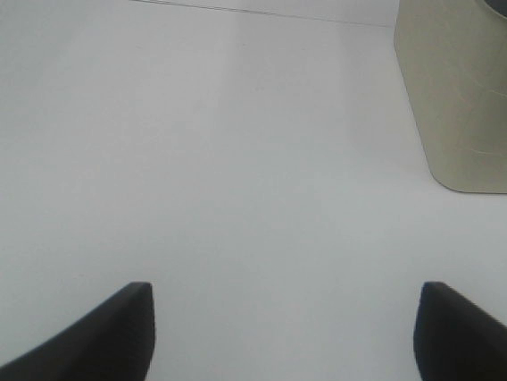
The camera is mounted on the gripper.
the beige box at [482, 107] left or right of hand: right
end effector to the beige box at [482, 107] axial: 28.1 centimetres
